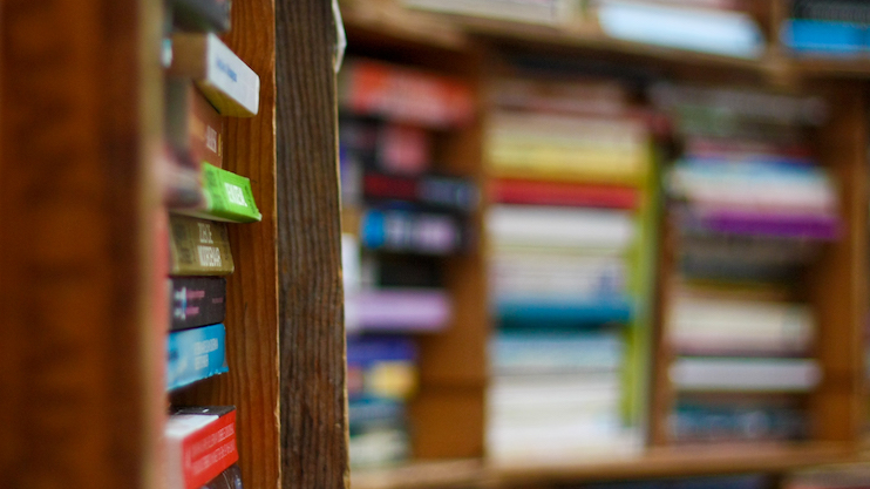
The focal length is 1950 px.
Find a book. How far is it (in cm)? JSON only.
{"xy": [682, 27], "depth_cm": 237.6}
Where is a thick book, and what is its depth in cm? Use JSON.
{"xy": [743, 374], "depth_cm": 245.8}
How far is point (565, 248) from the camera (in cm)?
235.8
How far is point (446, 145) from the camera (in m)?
2.283
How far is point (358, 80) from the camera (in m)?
2.127
